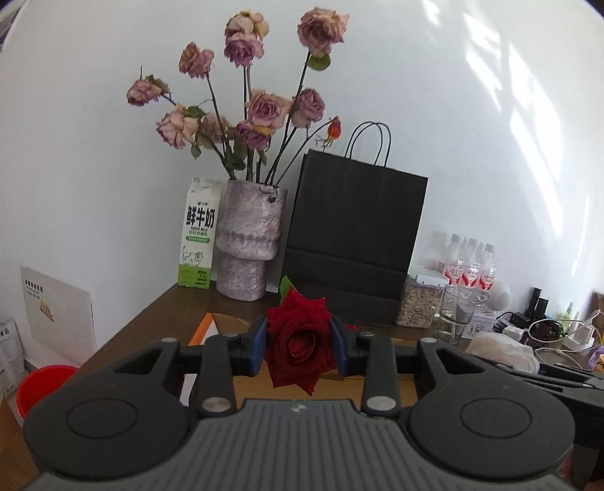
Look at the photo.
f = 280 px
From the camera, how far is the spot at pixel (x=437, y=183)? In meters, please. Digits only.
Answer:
0.625
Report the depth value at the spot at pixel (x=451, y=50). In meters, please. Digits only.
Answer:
0.545
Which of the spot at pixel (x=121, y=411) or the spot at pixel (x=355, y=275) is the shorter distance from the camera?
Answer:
spot at pixel (x=121, y=411)
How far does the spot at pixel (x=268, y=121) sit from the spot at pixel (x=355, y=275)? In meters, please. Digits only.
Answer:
0.333
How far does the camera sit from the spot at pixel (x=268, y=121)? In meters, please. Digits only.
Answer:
0.415
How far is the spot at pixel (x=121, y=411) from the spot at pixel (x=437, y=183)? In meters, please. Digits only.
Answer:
0.723
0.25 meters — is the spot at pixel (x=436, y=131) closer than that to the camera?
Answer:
no
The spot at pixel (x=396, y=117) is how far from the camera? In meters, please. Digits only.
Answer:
0.593
